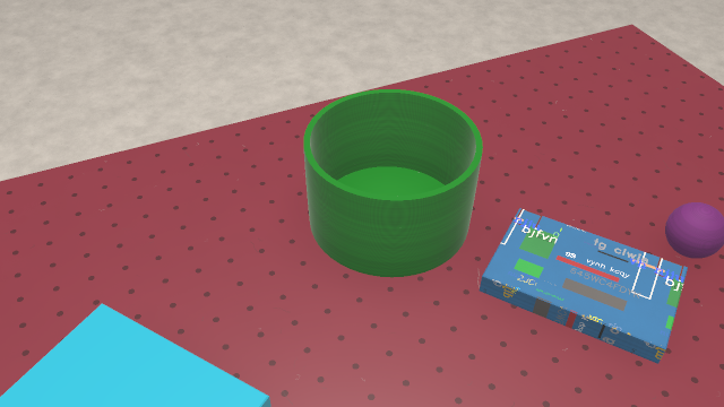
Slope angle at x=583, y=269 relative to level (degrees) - 0 degrees
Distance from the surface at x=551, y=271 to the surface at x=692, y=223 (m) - 0.11 m
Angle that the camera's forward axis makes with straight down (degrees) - 47 degrees
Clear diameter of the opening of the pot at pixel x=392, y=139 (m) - 0.12 m
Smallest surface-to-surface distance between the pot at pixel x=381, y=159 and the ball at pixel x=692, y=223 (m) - 0.15 m
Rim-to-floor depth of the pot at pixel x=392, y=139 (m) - 0.08 m
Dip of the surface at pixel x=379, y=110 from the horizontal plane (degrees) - 90 degrees
